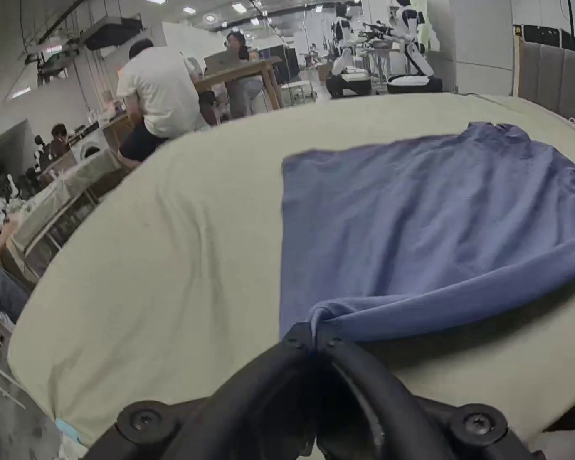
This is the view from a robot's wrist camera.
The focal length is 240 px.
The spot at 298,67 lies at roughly 6.10 metres from the camera.
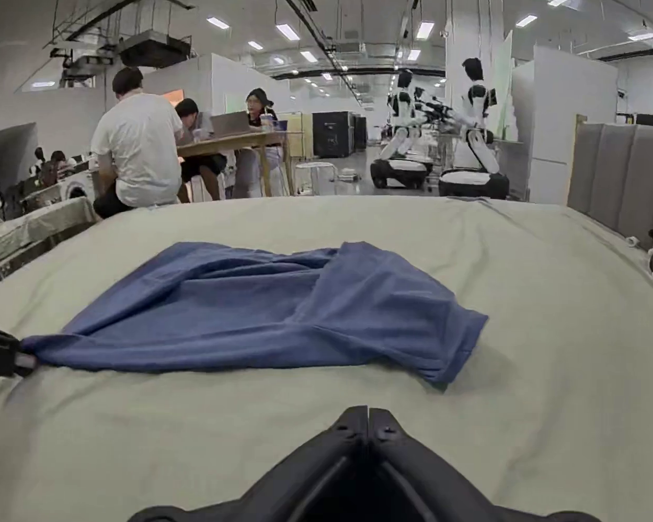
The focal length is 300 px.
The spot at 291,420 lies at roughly 0.23 metres from the camera.
